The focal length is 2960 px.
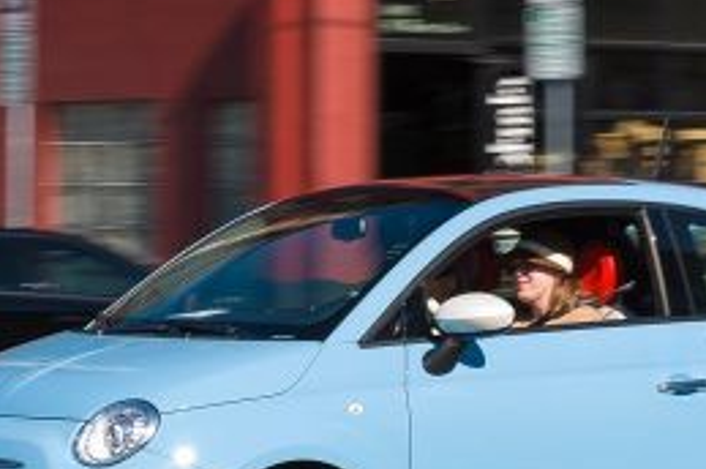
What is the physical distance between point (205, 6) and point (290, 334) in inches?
535

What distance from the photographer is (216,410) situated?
365 inches

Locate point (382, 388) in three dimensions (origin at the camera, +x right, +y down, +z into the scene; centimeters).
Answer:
(10, 50, 958)

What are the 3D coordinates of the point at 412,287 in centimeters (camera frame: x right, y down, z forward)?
(20, 18, 978)

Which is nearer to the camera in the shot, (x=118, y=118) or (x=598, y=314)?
(x=598, y=314)

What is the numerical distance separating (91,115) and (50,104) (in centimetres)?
51

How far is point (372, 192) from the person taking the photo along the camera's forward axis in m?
10.5

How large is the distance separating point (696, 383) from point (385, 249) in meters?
1.20

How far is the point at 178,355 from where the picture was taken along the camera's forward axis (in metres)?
9.54

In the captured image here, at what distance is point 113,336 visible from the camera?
10101 mm

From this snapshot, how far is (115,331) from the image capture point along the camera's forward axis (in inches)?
404

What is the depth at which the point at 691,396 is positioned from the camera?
1020cm

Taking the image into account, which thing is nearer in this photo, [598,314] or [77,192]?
[598,314]

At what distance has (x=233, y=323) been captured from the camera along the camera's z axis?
9.91 m

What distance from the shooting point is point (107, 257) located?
1836cm

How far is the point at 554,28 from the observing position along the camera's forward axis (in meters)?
16.4

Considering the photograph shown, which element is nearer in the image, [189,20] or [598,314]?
[598,314]

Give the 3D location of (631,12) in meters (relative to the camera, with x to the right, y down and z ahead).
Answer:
(2.26, -1.81, 24.15)

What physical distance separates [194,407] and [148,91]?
14537mm

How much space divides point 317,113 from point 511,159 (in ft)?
5.74

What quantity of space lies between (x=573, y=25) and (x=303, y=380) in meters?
7.30
